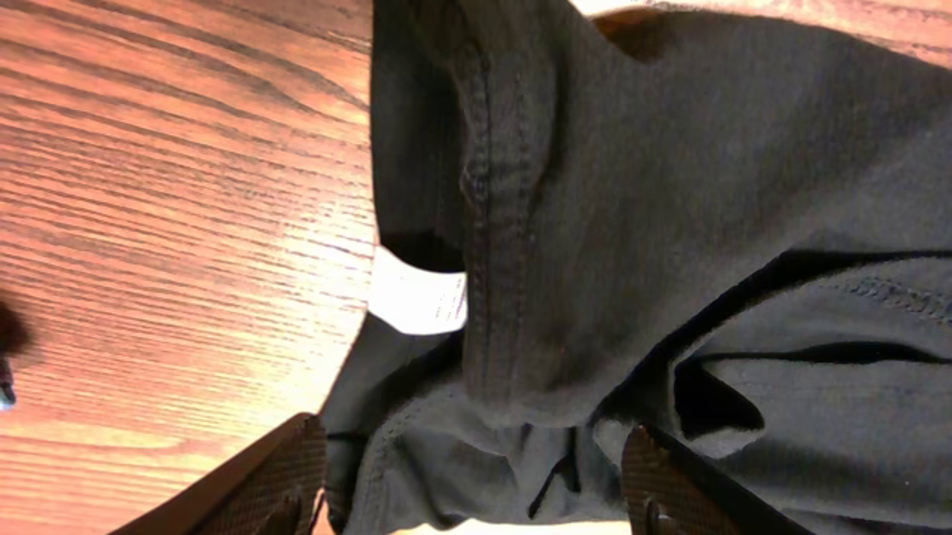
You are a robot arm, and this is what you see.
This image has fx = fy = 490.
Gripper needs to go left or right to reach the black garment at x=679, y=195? Pretty sure it's right.
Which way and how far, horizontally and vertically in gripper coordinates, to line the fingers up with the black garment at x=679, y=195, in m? Go 0.052 metres right and 0.035 metres up.
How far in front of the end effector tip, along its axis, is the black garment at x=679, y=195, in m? About 0.048 metres along the axis.
